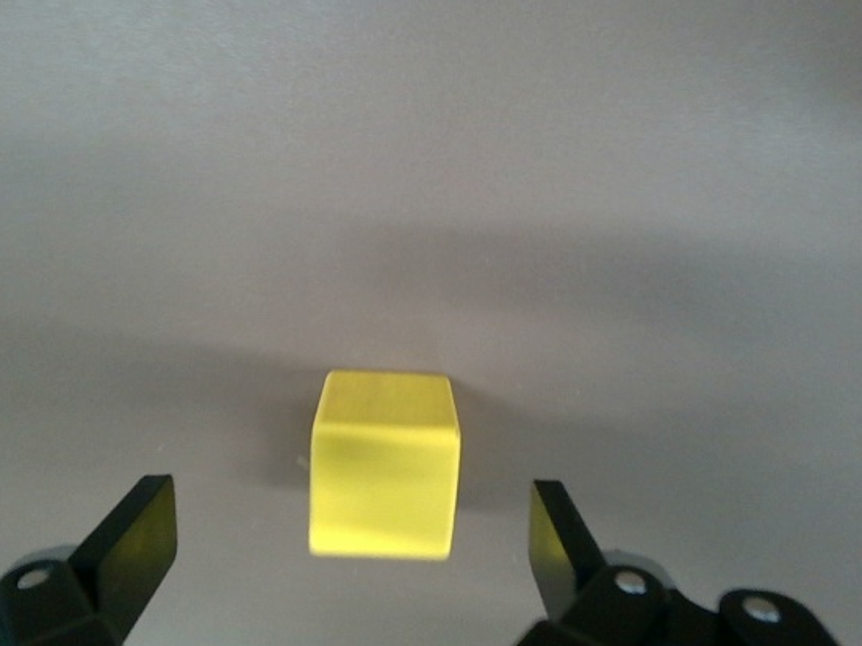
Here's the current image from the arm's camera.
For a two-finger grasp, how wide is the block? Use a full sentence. A grasp on the block requires a jaw opening of about 4.9 centimeters.
